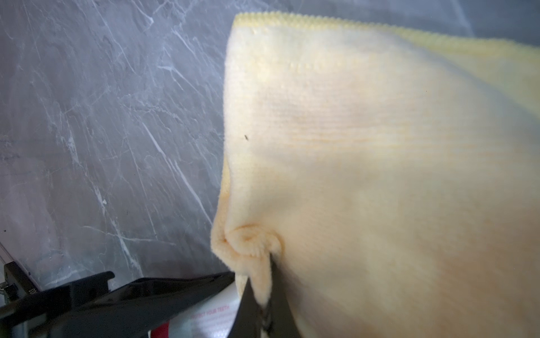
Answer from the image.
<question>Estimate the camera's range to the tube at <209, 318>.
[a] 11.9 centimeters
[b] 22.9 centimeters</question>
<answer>a</answer>
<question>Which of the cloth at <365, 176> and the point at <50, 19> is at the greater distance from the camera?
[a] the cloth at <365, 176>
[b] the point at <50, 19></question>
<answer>b</answer>
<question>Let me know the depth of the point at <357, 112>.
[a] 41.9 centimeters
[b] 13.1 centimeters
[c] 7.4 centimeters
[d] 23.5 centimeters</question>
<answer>c</answer>
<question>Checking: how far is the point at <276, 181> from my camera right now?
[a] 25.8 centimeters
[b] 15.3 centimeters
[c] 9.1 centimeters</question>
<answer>c</answer>
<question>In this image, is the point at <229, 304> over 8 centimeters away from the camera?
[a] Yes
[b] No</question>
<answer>a</answer>
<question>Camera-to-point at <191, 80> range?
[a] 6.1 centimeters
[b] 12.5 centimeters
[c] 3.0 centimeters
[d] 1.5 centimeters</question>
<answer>b</answer>
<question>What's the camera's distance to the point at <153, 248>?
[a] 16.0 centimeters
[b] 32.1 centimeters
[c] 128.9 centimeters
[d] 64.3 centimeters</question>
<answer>a</answer>
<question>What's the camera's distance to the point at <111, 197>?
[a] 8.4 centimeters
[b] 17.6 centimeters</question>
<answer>b</answer>
